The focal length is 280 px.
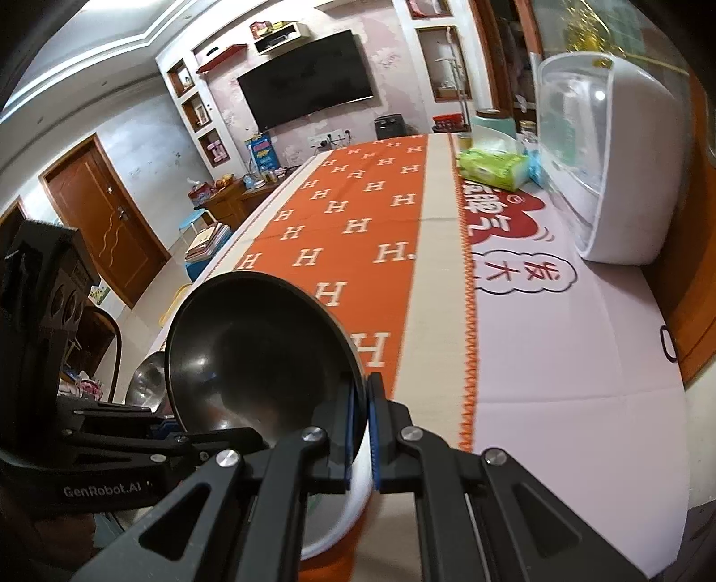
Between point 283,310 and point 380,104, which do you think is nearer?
point 283,310

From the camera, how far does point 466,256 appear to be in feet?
1.17

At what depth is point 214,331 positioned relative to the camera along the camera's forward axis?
13.4 cm

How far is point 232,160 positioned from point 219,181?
0.25m

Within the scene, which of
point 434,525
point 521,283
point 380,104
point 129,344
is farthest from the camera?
point 129,344

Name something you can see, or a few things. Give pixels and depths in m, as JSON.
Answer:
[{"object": "white mat", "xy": [560, 358], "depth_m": 0.224}]

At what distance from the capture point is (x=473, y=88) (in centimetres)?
132.1

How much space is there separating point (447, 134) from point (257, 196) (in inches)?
76.34

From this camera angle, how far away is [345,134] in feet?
6.46

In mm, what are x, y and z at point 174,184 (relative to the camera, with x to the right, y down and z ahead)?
(-2537, -1706, 2835)

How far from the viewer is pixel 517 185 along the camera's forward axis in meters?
0.43

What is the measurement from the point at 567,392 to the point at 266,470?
0.880ft

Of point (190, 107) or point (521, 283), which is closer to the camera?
point (521, 283)

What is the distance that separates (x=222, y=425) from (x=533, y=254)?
0.41 metres

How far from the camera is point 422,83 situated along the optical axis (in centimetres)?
142.4

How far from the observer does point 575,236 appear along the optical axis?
0.30 m

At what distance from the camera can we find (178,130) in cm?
262.8

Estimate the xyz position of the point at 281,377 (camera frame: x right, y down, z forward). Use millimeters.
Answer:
(-43, 38, 142)
